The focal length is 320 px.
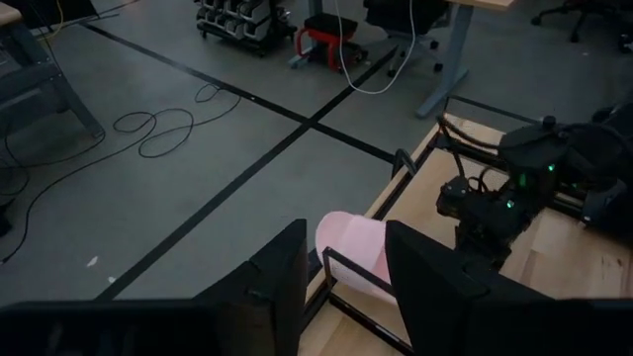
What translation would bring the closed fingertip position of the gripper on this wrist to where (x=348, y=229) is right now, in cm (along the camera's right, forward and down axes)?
(4.0, 43.0, 6.3)

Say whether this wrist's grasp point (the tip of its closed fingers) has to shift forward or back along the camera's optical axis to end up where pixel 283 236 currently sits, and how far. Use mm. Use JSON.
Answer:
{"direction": "back", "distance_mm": 21}

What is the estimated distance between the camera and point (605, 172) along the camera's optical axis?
1.195 ft

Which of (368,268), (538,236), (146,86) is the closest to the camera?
(368,268)

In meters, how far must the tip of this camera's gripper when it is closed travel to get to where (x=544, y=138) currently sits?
0.364

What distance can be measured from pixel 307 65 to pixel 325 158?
1141 millimetres

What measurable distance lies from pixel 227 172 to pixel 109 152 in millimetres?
864

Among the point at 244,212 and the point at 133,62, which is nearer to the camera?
the point at 244,212

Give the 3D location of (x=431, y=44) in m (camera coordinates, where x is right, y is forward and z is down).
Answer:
(0.984, 2.771, -1.184)

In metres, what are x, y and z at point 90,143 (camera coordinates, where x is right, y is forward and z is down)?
(-1.563, 2.173, -0.254)

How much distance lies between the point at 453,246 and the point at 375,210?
15.9 cm

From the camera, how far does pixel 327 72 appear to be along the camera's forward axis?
2.653 m

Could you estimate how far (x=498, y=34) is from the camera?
2.952 metres

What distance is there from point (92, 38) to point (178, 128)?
80.57 inches

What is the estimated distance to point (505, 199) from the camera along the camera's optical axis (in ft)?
1.259

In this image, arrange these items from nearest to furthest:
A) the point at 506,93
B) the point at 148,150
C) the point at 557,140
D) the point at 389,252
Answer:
1. the point at 389,252
2. the point at 557,140
3. the point at 148,150
4. the point at 506,93

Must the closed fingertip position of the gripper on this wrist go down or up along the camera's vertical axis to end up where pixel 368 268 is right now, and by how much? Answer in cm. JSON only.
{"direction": "down", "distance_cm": 10.6}

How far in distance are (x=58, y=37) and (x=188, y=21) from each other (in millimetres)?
1345

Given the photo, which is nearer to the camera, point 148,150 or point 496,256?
point 496,256

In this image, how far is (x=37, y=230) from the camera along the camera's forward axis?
1.714 m

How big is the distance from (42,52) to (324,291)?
2.253 m

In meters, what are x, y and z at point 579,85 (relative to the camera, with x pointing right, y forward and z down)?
(1.944, 2.363, -0.713)

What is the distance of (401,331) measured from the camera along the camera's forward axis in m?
0.458

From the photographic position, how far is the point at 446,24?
2.476 meters

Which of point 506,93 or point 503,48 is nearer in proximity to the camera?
point 506,93

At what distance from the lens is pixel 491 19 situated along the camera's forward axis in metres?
3.160

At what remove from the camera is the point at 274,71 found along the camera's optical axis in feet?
8.853
